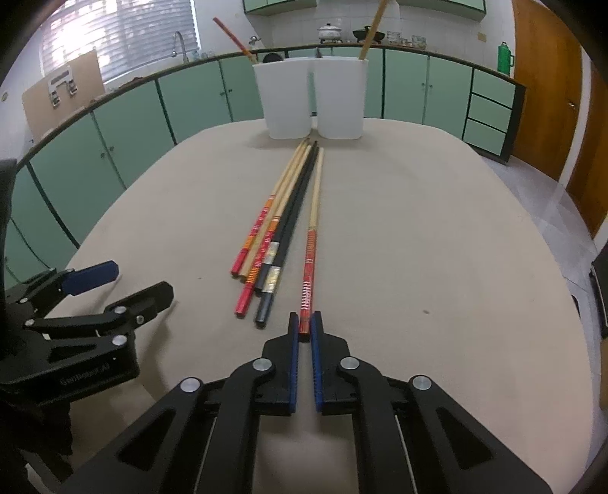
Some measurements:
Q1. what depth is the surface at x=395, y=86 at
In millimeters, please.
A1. roughly 1402 mm

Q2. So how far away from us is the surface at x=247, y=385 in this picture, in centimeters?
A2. roughly 6.5 cm

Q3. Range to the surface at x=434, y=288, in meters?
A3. roughly 0.129 m

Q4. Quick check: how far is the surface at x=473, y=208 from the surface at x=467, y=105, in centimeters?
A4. roughly 186.4 cm

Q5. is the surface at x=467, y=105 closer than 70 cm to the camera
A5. no

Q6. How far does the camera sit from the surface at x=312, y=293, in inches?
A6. roughly 5.4 in

